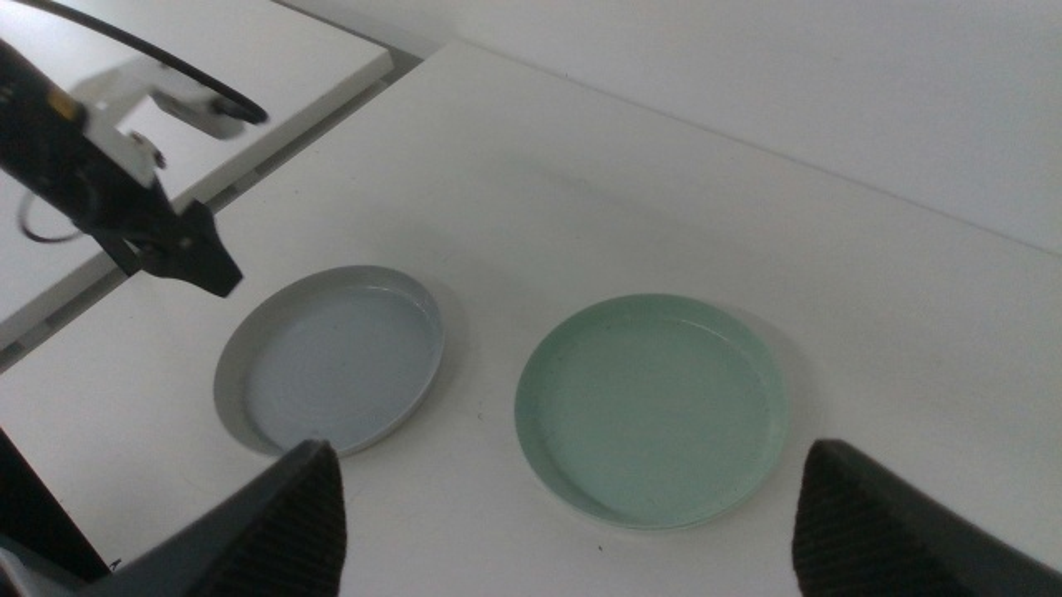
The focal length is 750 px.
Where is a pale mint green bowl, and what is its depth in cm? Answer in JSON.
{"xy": [652, 407], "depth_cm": 52.7}
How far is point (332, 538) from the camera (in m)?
0.11
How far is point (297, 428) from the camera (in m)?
0.57
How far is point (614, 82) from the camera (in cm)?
75.2
